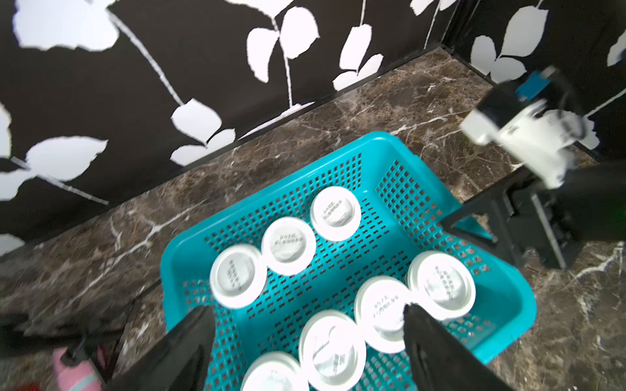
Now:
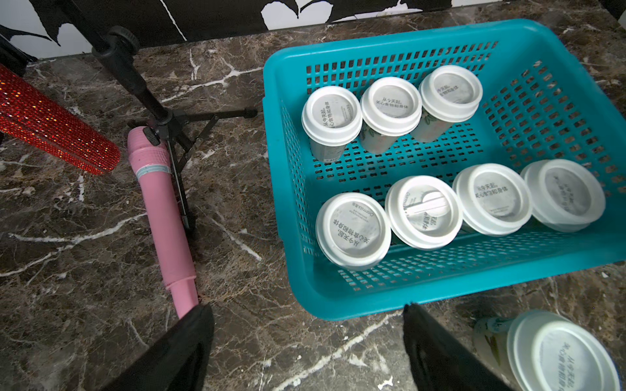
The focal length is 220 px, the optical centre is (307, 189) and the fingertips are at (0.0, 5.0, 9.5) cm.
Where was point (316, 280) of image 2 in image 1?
out of view
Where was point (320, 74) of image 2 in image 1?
[220, 236]
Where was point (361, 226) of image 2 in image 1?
[280, 389]
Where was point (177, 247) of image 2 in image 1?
out of view
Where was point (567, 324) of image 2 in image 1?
out of view
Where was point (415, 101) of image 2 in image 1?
[305, 232]
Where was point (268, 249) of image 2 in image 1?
out of view
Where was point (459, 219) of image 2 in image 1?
[360, 353]
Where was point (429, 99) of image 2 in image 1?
[317, 224]
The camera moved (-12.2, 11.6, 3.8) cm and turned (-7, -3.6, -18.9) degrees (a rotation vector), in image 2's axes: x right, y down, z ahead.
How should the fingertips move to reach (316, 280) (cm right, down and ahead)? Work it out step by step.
Same point in image 1: out of view, so can't triangulate
Depth by eye ≈ 18.3 cm
Right of the camera ≈ 0.8 cm
Down from the camera ≈ 7.1 cm
Offset = (right, down, depth) − fingertips = (0.8, 7.1, 18.3) − (0.0, 5.0, 9.5) = (0.8, 2.1, 8.8) cm
Between the fingers? no
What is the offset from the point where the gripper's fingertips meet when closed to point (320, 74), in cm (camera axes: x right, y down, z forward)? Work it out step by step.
Same point in image 1: (220, 236)
Lens distortion: small, but non-square pixels can throw off triangulation
Depth by eye ≈ 27.0 cm
Right of the camera ≈ 1.7 cm
Down from the camera ≈ -13.2 cm
Offset = (right, down, depth) − fingertips = (1.7, -13.2, 27.0) − (0.0, 5.0, 9.5) = (1.7, -18.2, 17.5) cm
Between the fingers? no
